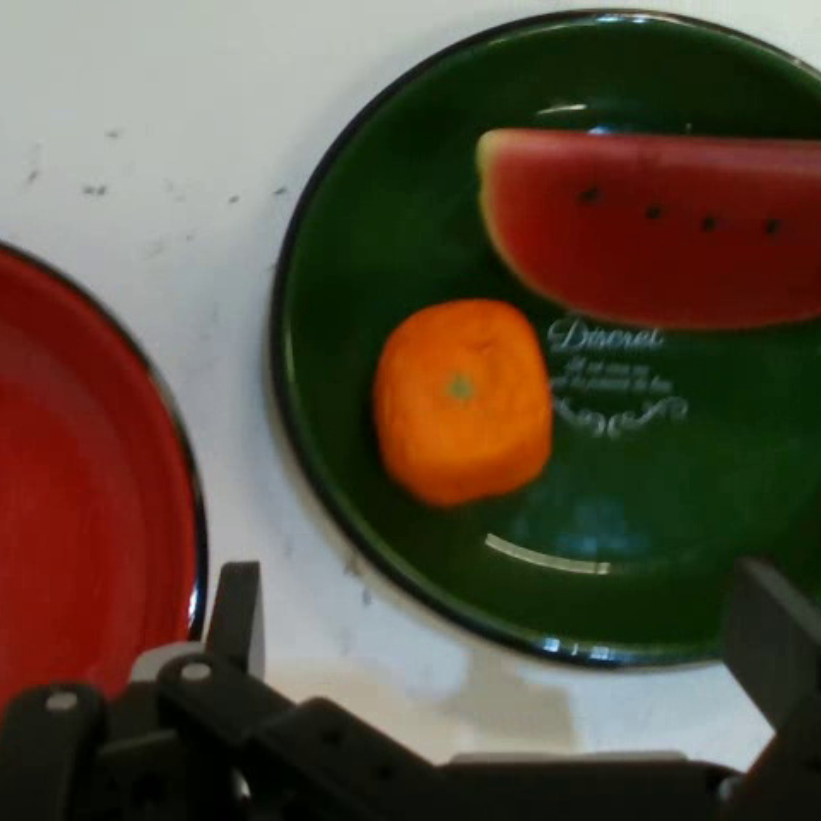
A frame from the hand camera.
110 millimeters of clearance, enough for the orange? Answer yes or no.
yes
